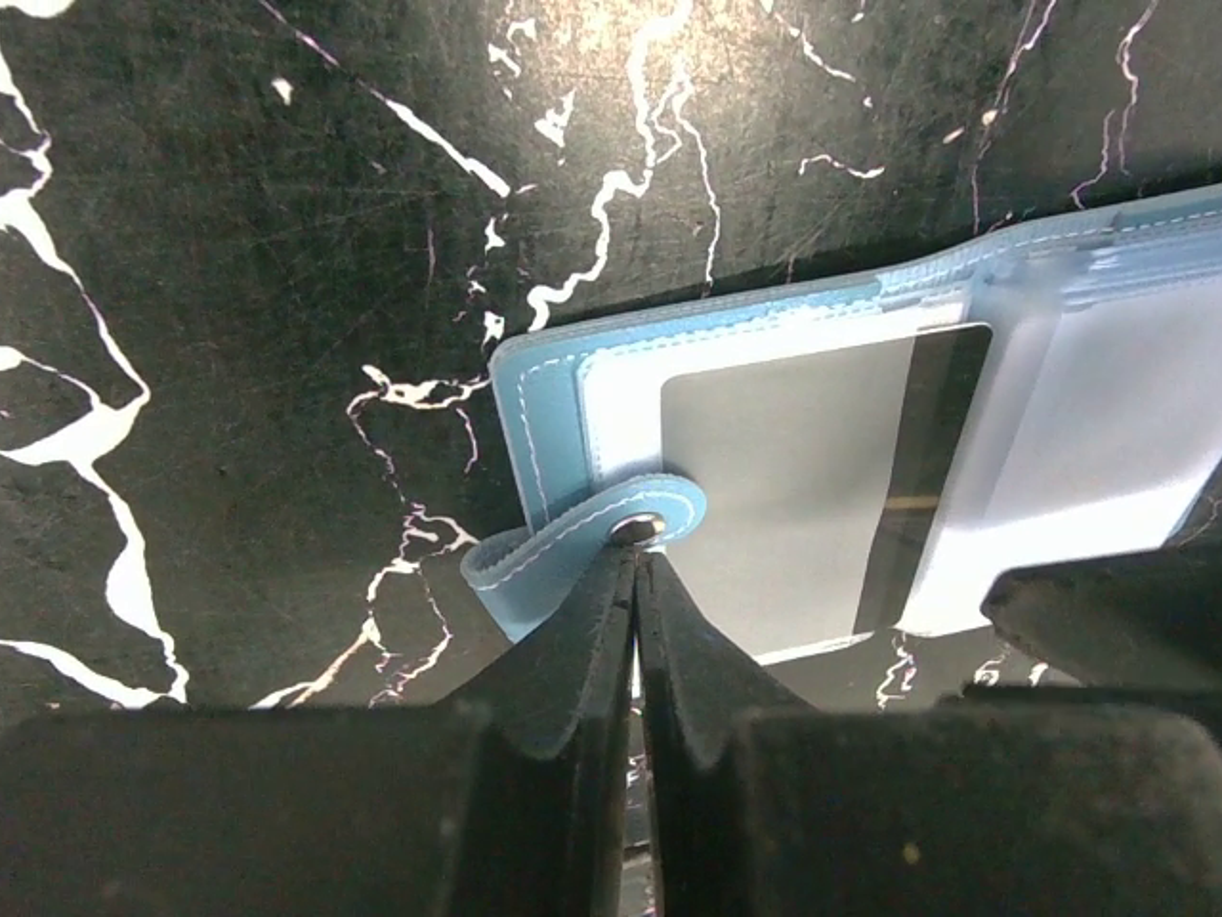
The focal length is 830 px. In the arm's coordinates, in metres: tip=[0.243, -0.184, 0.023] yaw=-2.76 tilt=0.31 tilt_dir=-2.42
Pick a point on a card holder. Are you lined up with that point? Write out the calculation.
Card holder: at (1144, 300)
Going straight down, the gripper lands at: (619, 534)
Offset right in the picture ≈ 0.085 m
Offset up in the picture ≈ 0.045 m
Picture right, in the arm's axes = (cos(yaw), sin(yaw)) = (cos(-2.76), sin(-2.76)) = (-0.928, -0.372)
Picture up, in the arm's axes = (-sin(yaw), cos(yaw)) = (0.372, -0.928)
Move = offset right * picture right + offset up * picture up = 0.085 * (-0.928, -0.372) + 0.045 * (0.372, -0.928) = (-0.062, -0.073) m
Target = tip + move = (0.243, -0.184) + (-0.062, -0.073) = (0.181, -0.257) m
Length of the move = sqrt((-0.062)^2 + (-0.073)^2) = 0.096 m
Lined up (within 0.02 m)? 0.096 >= 0.02, so no
